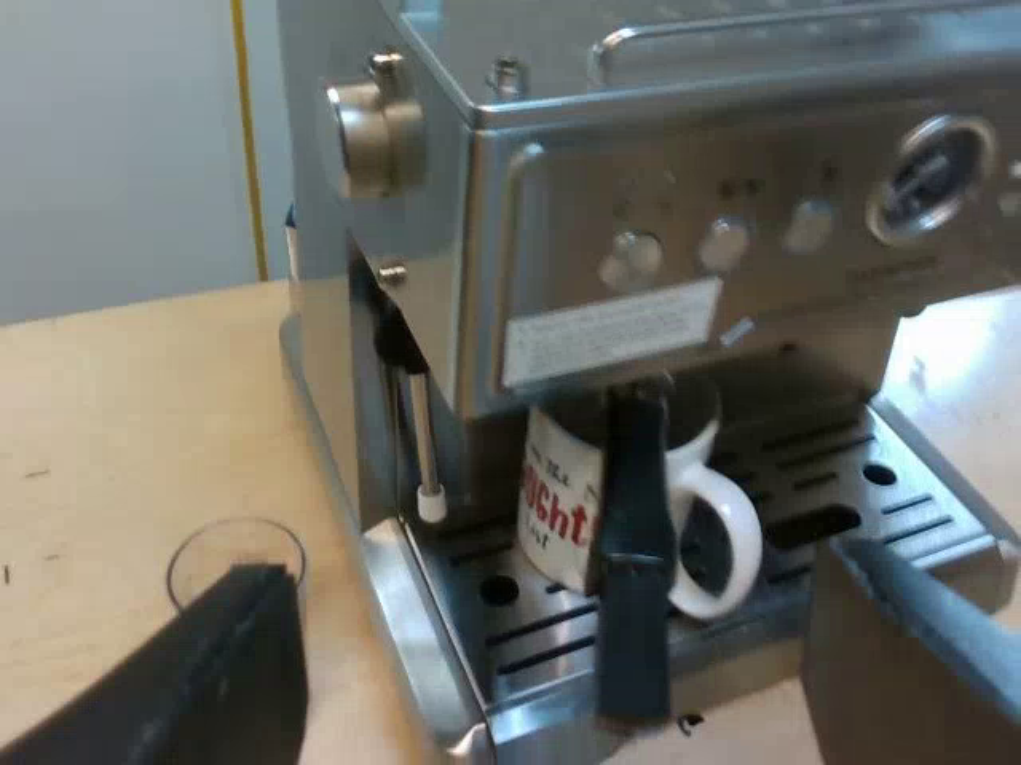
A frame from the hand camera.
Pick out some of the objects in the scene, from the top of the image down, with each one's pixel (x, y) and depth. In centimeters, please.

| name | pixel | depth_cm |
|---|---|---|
| silver espresso machine | [504, 207] | 23.5 |
| white mug | [562, 482] | 40.3 |
| clear drinking glass | [206, 555] | 38.6 |

